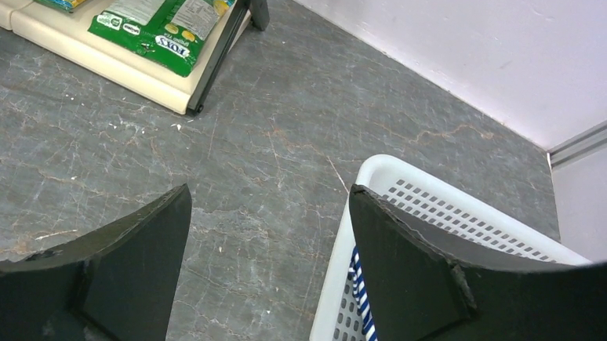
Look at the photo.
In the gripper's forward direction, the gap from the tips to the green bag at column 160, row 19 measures 12.8 inches.
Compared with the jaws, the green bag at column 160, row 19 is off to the left.
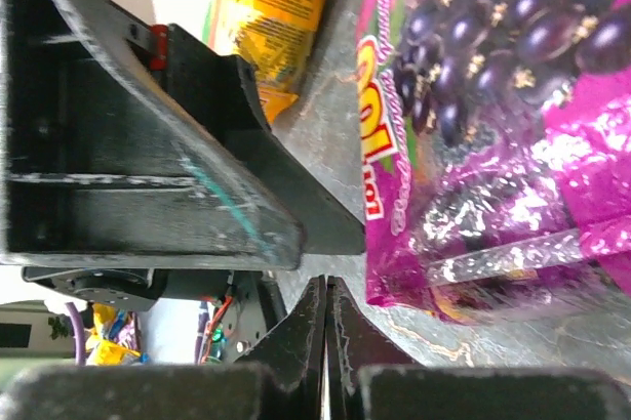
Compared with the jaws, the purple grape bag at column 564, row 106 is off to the right.
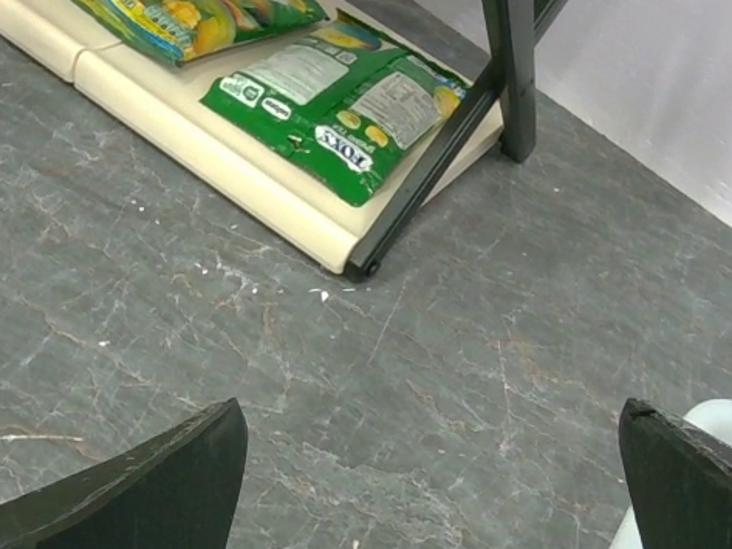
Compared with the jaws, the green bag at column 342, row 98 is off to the left.
